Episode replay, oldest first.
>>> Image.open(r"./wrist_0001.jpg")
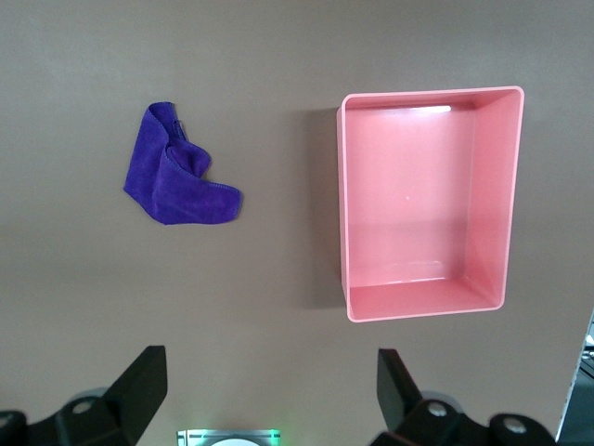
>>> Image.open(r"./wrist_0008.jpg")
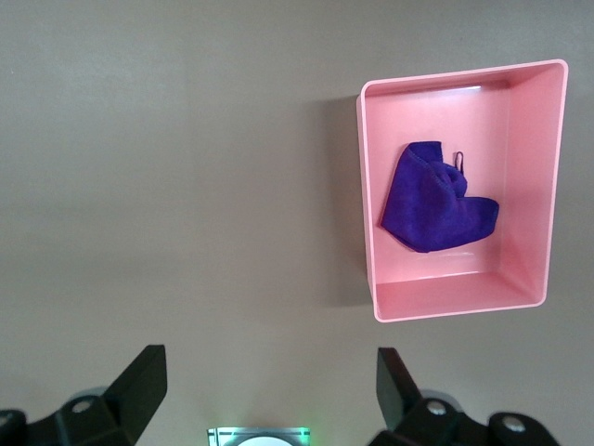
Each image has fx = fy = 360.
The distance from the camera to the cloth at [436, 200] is 52.1 centimetres.
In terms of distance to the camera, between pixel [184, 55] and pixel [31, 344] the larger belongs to pixel [31, 344].
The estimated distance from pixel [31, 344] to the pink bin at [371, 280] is 60.5 centimetres.
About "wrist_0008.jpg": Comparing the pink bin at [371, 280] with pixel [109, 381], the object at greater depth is pixel [109, 381].
